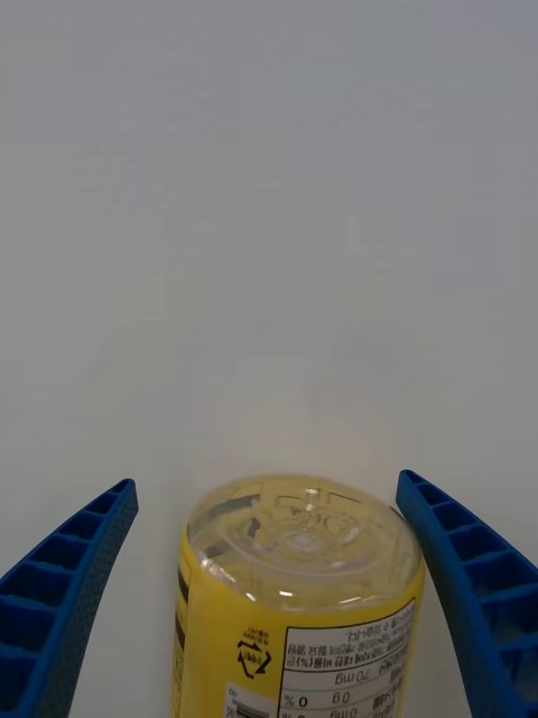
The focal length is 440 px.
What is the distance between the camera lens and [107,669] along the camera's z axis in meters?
0.21

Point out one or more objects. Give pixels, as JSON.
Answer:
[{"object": "yellow-label bottle", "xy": [298, 595]}]

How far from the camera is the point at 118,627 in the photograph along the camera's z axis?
8.03 inches
